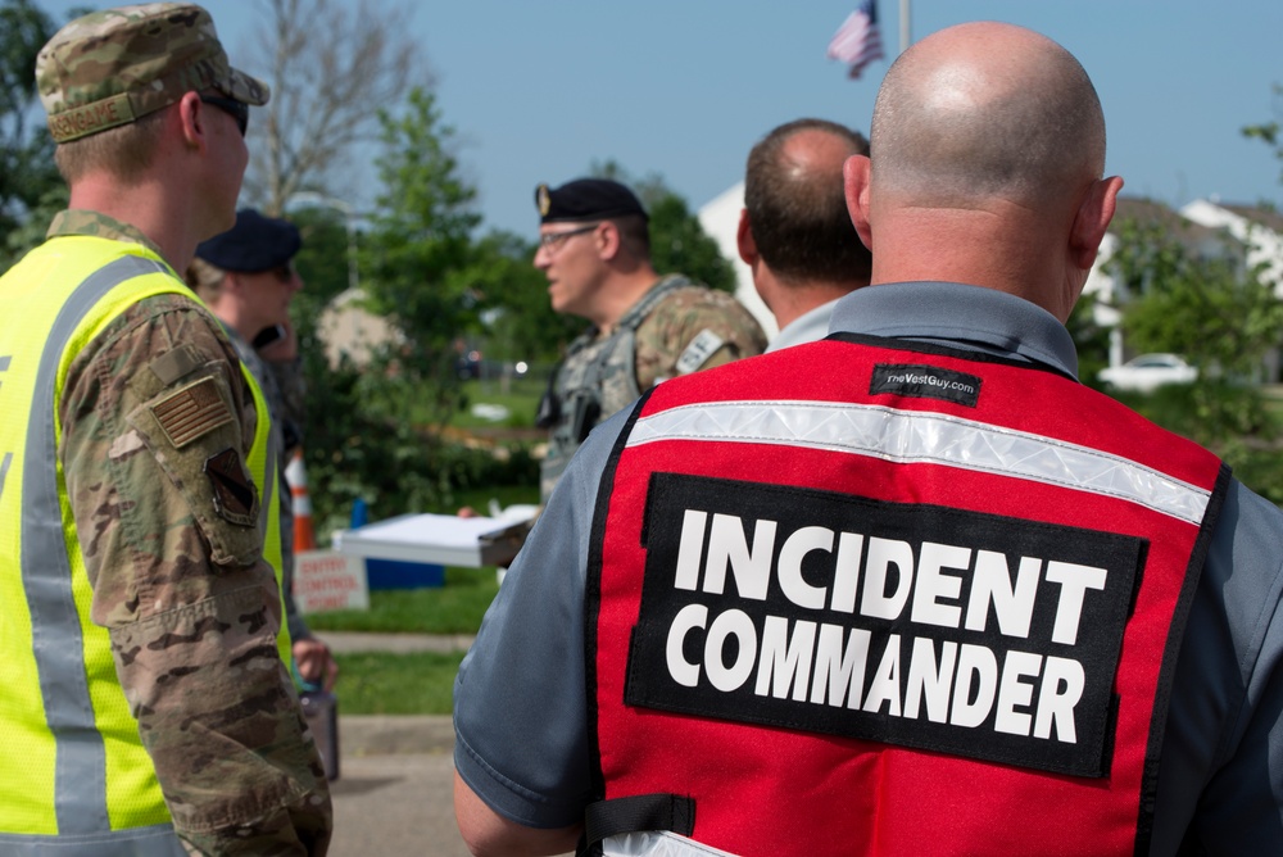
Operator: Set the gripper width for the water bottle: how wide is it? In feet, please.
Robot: 0.2
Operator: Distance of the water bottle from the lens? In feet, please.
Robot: 13.2
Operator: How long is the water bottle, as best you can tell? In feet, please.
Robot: 0.7
